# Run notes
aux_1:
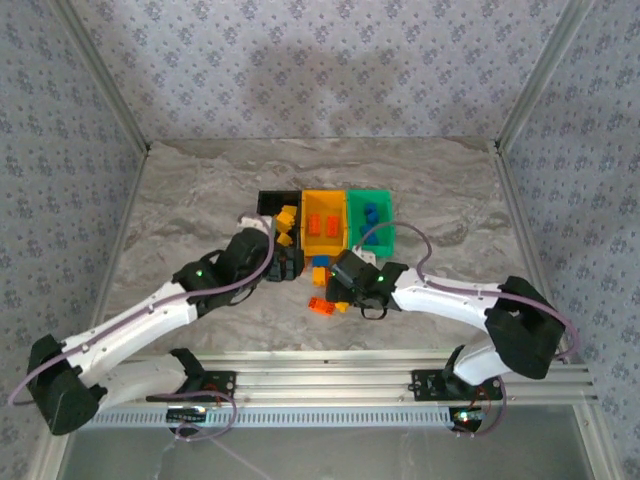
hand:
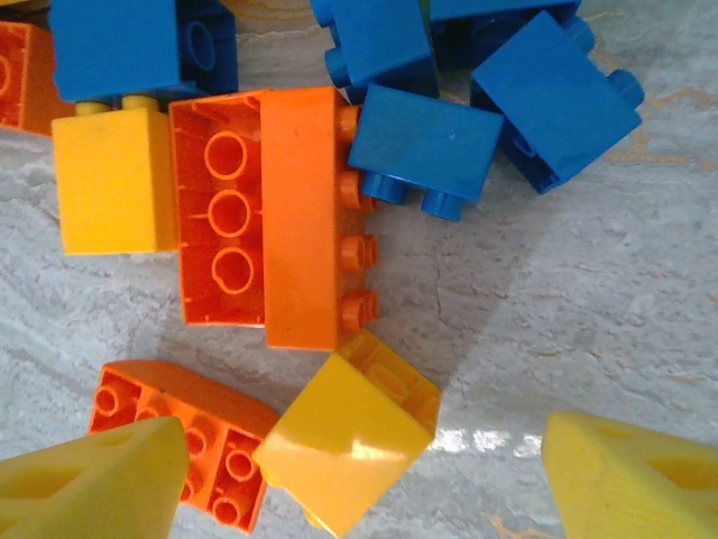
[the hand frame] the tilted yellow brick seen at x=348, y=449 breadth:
3 cm
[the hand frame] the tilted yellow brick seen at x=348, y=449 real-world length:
5 cm
